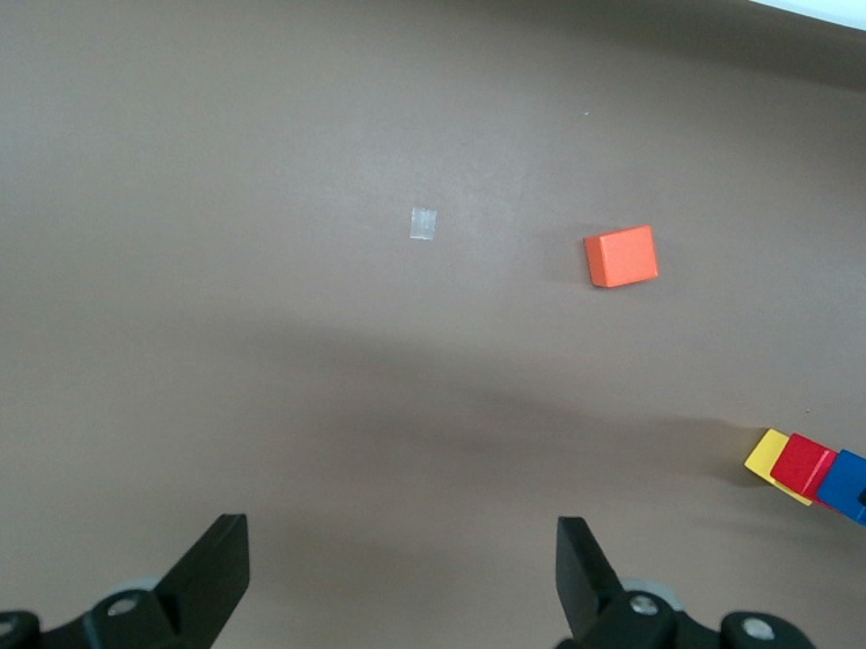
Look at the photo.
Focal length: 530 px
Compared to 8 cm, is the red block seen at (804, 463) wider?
No.

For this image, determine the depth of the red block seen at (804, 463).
49.7 cm.

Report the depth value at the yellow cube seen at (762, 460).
54.6 cm.

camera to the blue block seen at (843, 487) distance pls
46.3 cm.

